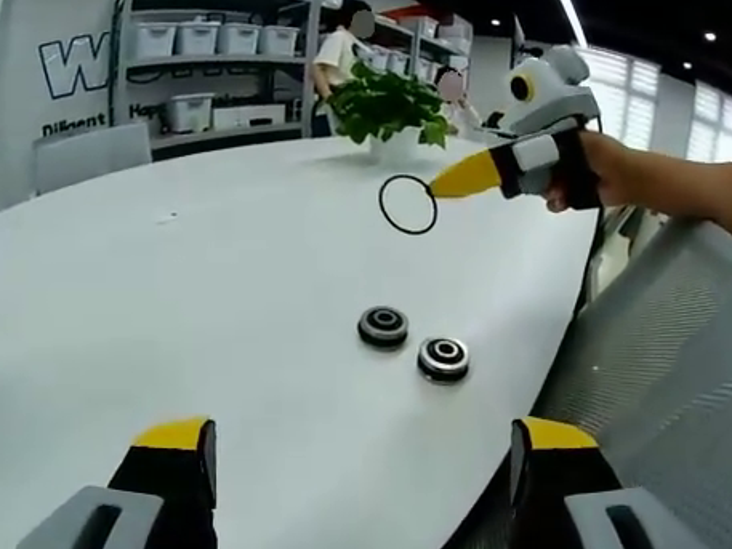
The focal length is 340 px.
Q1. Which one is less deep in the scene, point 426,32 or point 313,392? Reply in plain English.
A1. Point 313,392 is nearer.

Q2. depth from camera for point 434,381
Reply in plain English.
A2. That's 25.8cm.

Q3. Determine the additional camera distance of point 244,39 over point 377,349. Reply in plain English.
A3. Depth difference is 147.8cm.

